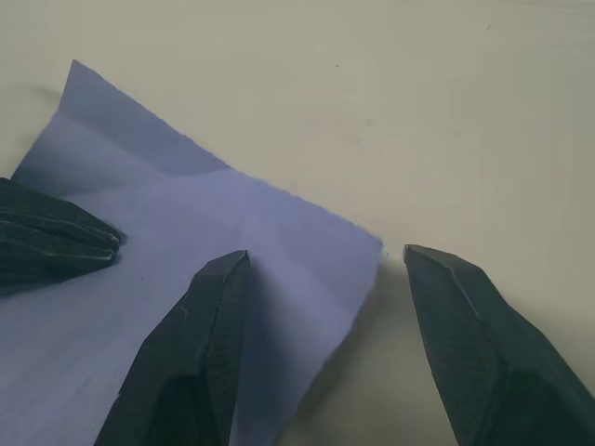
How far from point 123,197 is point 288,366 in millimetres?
94

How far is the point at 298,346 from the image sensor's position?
8.6 centimetres

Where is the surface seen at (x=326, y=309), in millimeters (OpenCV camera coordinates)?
(7, 22, 90)

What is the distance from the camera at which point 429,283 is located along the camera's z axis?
82mm

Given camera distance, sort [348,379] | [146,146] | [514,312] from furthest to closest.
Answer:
[146,146] → [348,379] → [514,312]

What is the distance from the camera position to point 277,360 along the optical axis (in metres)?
0.09

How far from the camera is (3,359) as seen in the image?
0.319 ft

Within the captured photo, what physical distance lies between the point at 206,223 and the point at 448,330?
0.08 metres

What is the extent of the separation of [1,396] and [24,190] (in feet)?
0.21

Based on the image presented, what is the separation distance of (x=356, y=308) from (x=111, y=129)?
0.12 metres

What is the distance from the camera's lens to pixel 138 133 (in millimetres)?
142

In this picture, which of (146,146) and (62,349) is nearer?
(62,349)

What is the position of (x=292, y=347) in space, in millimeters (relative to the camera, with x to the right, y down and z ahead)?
(-1, 30, 87)

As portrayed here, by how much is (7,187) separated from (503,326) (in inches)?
5.77

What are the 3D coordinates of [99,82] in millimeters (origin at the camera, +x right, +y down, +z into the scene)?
(-77, -54, 140)

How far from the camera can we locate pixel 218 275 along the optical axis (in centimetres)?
7.5

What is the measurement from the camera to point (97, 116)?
0.14 metres

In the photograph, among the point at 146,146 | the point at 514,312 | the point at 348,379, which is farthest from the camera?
the point at 146,146

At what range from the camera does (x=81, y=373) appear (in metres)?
0.09

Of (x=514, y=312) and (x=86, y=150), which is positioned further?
(x=86, y=150)

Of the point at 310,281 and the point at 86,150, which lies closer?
the point at 310,281

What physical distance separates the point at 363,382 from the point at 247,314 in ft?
0.11

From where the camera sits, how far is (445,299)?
7.5 cm
